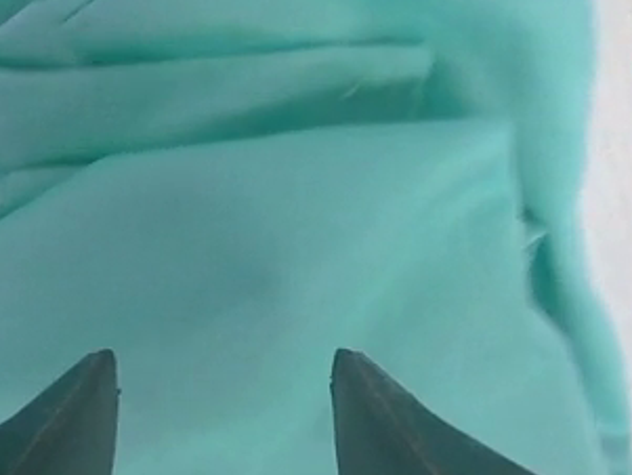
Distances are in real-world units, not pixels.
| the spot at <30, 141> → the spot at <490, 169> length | 101 mm |
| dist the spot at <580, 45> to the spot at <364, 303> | 75 mm |
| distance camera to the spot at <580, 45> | 190 mm |
